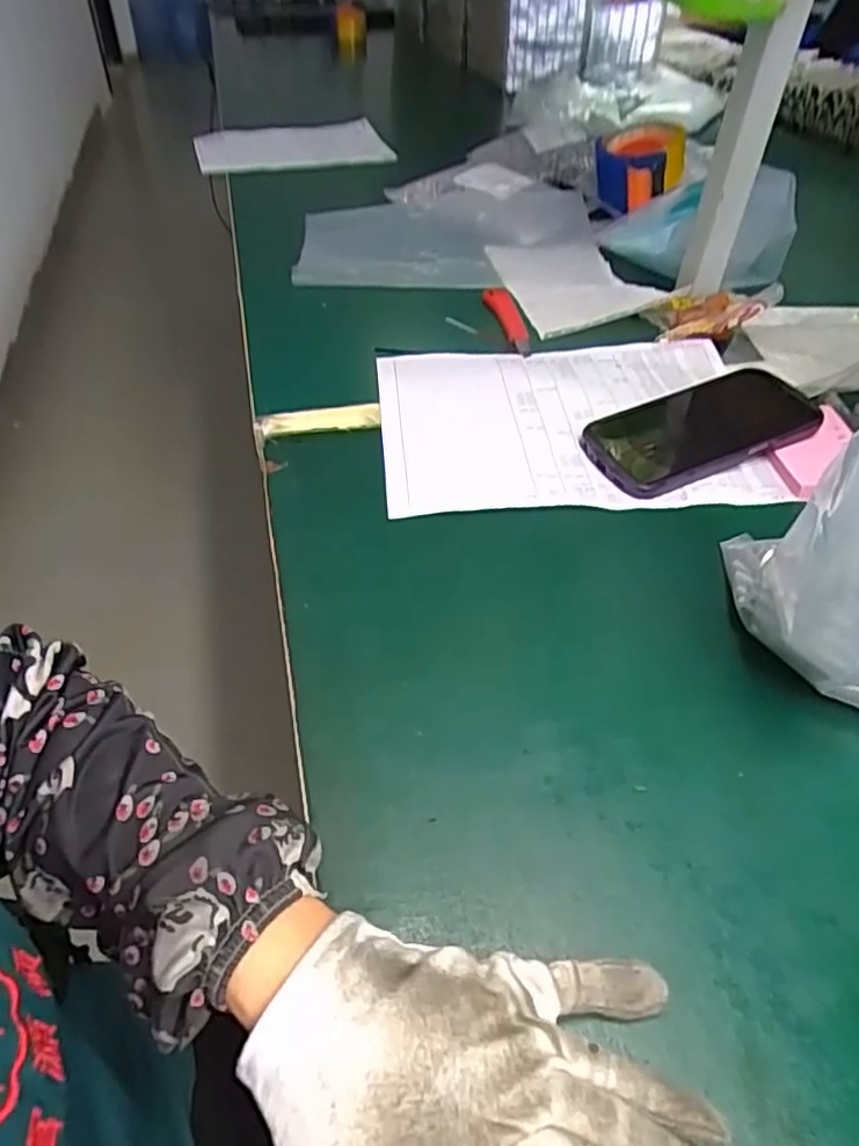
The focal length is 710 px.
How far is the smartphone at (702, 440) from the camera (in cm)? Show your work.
Edge pixels: (597, 469), (804, 394)
True size across the line of sight ~ 15.8 cm
Apparent size = sqrt((804 - 597)**2 + (469 - 394)**2) = 220 px
Depth = focal length * true size / apparent size = 710 * 15.8 / 220 = 51.0 cm
